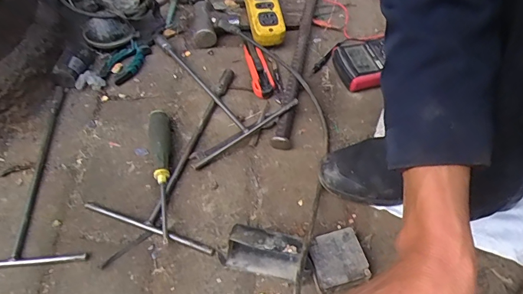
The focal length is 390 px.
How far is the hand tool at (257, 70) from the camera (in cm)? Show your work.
Edges: (246, 41), (264, 99)
Real size across the line of sight ~ 10.2 cm
Apparent size = sqrt((264 - 246)**2 + (99 - 41)**2) = 61 px
Depth = focal length * real size / apparent size = 390 * 10.2 / 61 = 65.2 cm
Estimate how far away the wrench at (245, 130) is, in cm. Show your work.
Edges: (158, 34), (198, 169)
Real size across the line of sight ~ 23.4 cm
Apparent size = sqrt((198 - 158)**2 + (169 - 34)**2) = 141 px
Depth = focal length * real size / apparent size = 390 * 23.4 / 141 = 64.7 cm
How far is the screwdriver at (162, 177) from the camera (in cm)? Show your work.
Edges: (158, 110), (167, 241)
Real size across the line of sight ~ 18.3 cm
Apparent size = sqrt((167 - 158)**2 + (241 - 110)**2) = 131 px
Depth = focal length * real size / apparent size = 390 * 18.3 / 131 = 54.5 cm
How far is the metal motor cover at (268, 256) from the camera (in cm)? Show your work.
Edges: (228, 243), (300, 259)
Real size across the line of sight ~ 8.7 cm
Apparent size = sqrt((300 - 228)**2 + (259 - 243)**2) = 74 px
Depth = focal length * real size / apparent size = 390 * 8.7 / 74 = 45.9 cm
